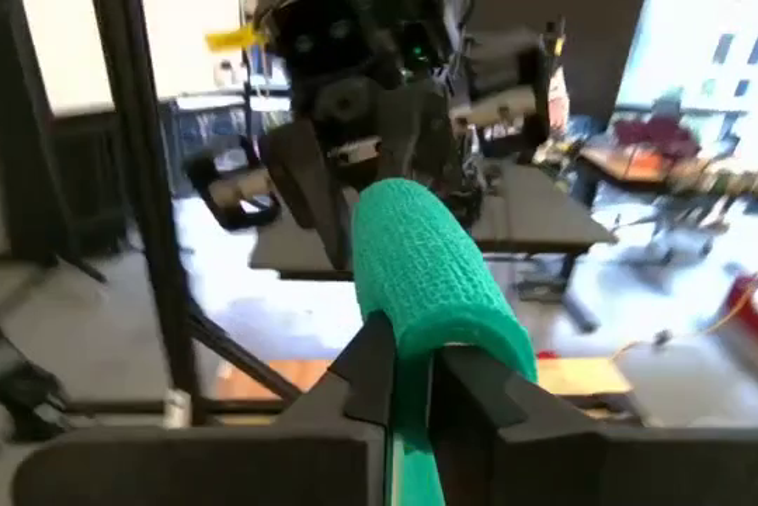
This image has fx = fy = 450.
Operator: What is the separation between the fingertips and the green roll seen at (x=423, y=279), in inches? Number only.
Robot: 0.7
